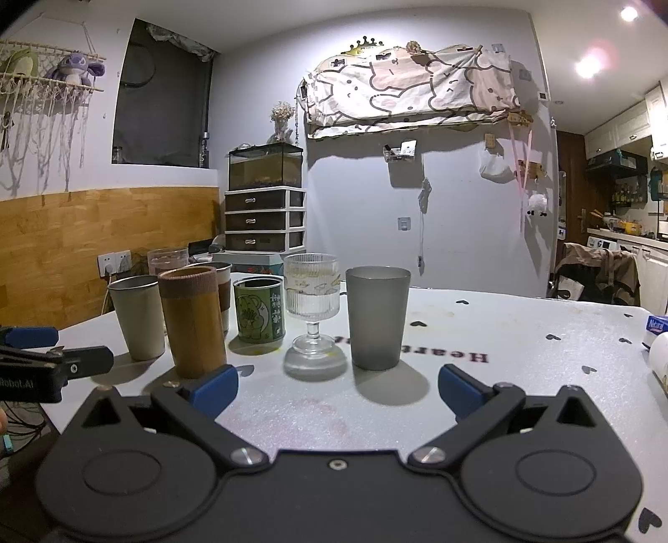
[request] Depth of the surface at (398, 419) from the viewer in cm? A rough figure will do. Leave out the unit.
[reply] 26
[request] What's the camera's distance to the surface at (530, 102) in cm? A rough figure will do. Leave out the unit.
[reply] 93
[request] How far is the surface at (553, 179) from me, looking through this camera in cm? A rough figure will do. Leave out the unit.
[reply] 100
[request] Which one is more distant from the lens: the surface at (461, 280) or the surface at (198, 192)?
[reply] surface at (198, 192)
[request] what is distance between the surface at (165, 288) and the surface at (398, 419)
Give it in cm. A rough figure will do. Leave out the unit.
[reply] 27
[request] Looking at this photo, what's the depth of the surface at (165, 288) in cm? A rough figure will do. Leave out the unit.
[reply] 30
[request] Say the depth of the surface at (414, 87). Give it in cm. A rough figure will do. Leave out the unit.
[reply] 108
